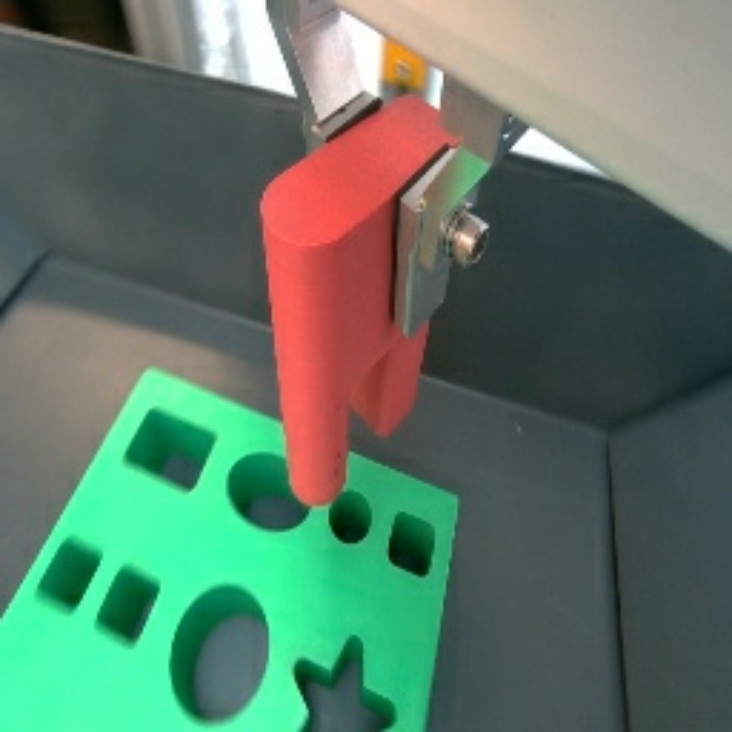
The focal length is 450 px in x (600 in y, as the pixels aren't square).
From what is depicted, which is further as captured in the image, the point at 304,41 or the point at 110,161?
the point at 110,161

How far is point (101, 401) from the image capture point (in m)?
0.365

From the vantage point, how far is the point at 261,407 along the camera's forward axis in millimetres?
371

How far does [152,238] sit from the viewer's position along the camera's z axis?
393mm

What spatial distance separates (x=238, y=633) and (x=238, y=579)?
0.044m

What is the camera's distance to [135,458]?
302mm

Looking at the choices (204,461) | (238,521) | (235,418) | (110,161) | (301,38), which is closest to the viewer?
(301,38)

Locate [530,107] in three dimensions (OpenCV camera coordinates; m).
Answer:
(0.029, -0.032, 0.073)

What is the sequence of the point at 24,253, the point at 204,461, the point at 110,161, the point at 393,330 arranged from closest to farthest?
the point at 393,330 < the point at 204,461 < the point at 110,161 < the point at 24,253

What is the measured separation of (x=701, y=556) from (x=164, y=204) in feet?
1.431

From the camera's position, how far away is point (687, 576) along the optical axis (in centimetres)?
28.3

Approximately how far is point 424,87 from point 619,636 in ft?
1.080

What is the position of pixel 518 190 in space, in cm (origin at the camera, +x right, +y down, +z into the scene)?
(10.9, -8.9, 30.1)

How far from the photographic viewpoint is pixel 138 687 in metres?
0.231

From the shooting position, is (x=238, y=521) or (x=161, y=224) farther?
(x=161, y=224)

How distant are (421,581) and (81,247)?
386mm

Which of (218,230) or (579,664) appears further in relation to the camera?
(218,230)

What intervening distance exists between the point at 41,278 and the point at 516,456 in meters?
0.451

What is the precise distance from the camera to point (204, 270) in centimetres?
39.7

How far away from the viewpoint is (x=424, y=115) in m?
0.128

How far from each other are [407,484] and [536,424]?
14.7 cm

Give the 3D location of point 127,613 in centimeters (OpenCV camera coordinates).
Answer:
(-14.1, 11.4, 27.0)

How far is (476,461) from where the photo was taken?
0.358m
